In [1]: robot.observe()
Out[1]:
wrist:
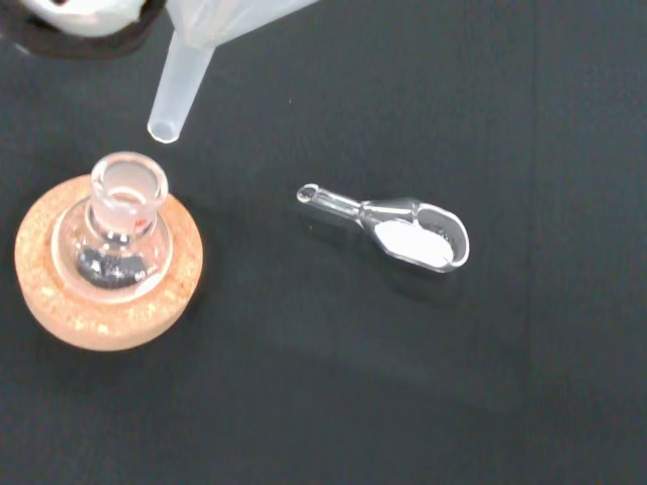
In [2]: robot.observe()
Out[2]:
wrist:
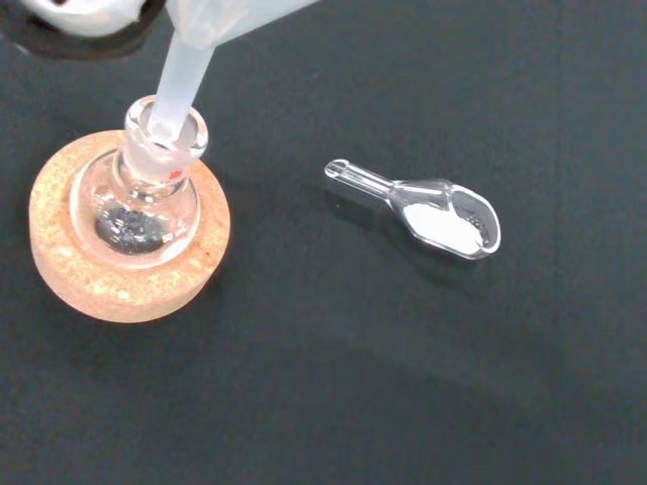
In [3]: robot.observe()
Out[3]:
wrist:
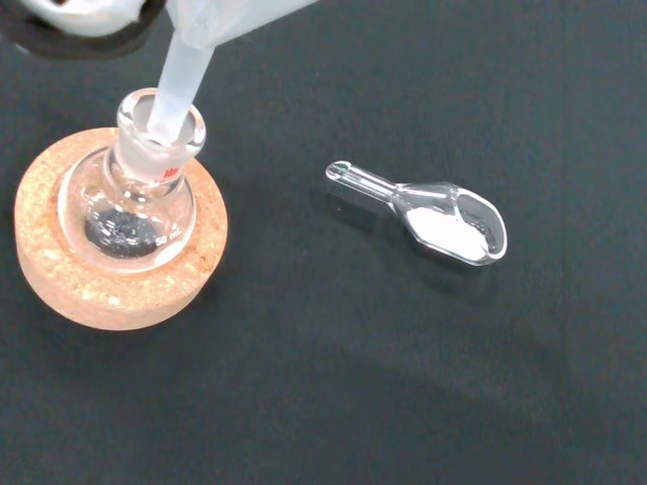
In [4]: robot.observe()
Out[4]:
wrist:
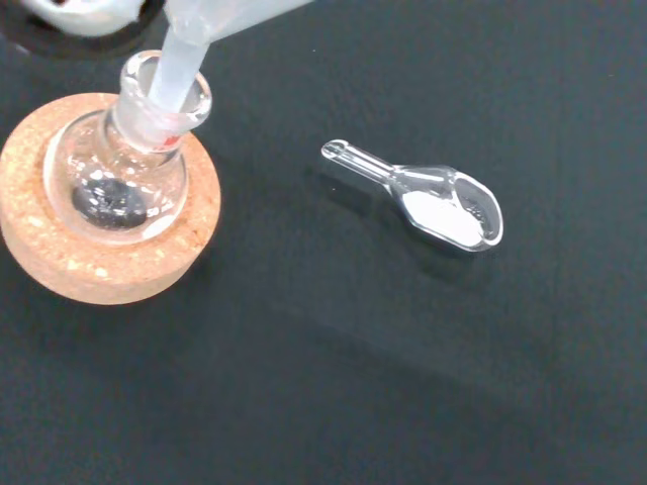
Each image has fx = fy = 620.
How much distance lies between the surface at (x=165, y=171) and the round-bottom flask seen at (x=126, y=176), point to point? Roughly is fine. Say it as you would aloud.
Thirteen millimetres.
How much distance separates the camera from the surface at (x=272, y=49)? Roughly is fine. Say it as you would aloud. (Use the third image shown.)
Three hundred forty-five millimetres.
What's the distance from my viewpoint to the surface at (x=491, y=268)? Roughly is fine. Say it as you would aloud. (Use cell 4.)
Three hundred forty-two millimetres.
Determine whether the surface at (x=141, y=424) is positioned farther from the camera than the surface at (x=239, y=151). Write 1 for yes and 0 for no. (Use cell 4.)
0
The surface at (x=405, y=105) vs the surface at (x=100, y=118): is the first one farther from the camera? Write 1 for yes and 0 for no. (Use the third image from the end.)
1
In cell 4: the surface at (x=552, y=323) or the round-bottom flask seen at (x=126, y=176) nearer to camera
The round-bottom flask seen at (x=126, y=176).
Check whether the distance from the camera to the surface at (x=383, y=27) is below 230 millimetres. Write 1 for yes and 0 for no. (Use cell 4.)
0
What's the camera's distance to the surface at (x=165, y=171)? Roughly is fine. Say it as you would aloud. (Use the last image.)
Two hundred sixteen millimetres.
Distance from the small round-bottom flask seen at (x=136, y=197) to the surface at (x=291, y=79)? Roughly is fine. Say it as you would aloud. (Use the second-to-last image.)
One hundred fifty-six millimetres.
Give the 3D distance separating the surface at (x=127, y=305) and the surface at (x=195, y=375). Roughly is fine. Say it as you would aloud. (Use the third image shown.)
Forty-seven millimetres.
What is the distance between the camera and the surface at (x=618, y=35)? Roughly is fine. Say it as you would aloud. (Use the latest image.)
Four hundred ninety-six millimetres.
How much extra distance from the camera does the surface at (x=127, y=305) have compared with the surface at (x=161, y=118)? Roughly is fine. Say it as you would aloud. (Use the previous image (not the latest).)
Forty-six millimetres.
